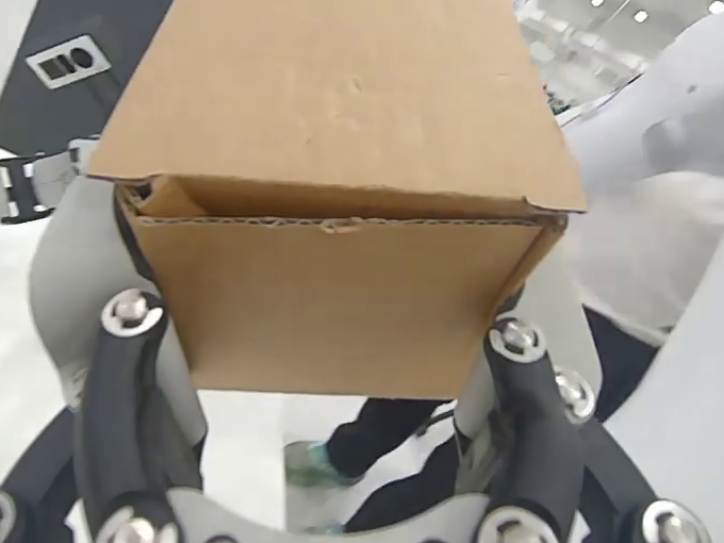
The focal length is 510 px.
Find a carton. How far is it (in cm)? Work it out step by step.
Position in the image: (334, 153)
Edges: (88, 173), (580, 189)
Size in pixels = sqrt((580 - 88)^2 + (189 - 173)^2) = 492 px
Actual size: about 8.4 cm
Depth = focal length * actual size / size in pixels = 510 * 8.4 / 492 = 8.7 cm
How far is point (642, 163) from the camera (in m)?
0.464
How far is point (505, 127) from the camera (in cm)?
9.7
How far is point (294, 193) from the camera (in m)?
0.088
